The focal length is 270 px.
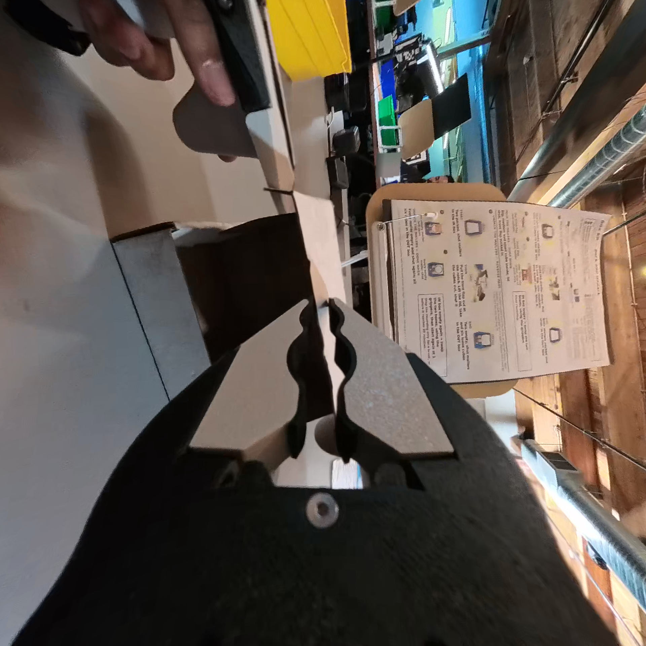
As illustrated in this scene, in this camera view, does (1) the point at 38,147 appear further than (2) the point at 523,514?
Yes

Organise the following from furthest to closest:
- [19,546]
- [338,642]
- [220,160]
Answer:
[220,160], [19,546], [338,642]

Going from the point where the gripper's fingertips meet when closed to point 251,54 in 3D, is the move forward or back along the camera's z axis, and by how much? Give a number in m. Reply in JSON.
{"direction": "back", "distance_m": 0.034}

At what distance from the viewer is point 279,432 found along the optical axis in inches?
2.68

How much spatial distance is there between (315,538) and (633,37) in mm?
3637

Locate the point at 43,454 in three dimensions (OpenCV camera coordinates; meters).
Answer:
(-0.143, 0.067, 0.139)

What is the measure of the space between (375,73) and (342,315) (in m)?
2.569

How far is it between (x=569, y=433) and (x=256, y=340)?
6.474 metres

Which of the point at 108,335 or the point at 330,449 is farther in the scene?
the point at 330,449

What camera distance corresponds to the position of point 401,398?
0.253 feet

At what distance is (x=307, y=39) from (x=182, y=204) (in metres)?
0.347

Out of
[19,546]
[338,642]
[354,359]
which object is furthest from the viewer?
[19,546]

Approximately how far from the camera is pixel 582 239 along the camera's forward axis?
0.492 metres

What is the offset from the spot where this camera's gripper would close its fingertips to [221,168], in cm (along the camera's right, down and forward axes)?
(-10.7, -14.9, 13.3)

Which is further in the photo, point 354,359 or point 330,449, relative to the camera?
point 330,449

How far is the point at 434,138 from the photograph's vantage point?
1.788 meters

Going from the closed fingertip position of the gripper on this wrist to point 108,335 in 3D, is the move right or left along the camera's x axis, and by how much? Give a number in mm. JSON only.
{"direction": "left", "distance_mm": 136}

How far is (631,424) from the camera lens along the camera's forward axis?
11.048ft

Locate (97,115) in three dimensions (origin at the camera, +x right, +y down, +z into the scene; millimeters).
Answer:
(-144, -132, 173)

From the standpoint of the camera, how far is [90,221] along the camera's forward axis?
0.166m

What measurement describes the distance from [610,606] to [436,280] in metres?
6.816

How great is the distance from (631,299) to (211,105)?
5.084 metres

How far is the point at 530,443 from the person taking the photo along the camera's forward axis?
4.999 meters

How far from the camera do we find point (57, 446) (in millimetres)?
145

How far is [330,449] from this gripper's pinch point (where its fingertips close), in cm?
22.7

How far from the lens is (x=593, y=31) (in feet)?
10.717

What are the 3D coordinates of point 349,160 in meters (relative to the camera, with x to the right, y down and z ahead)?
(0.209, -1.280, 2.142)
